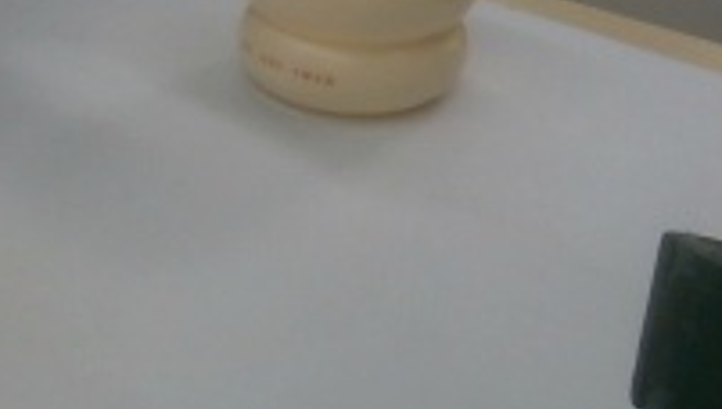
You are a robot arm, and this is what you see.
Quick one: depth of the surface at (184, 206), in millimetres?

Approx. 272 mm.

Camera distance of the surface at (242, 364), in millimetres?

Approx. 215 mm.

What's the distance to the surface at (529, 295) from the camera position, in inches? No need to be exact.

Approx. 10 in.

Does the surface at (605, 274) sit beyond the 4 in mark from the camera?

Yes.

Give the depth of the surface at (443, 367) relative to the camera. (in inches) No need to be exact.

Approx. 9 in.

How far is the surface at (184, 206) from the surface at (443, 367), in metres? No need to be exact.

Approx. 0.11 m.

